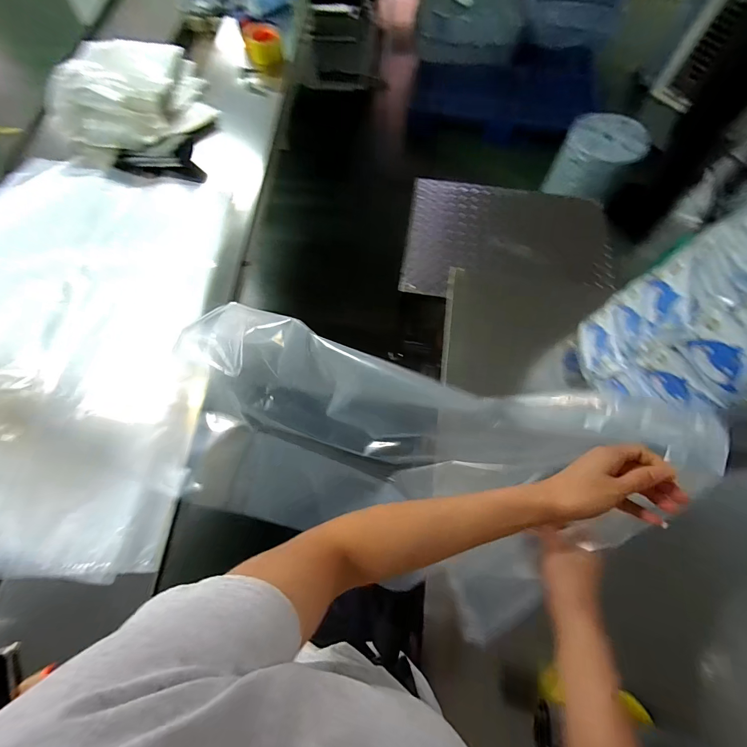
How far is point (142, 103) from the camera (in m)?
0.73
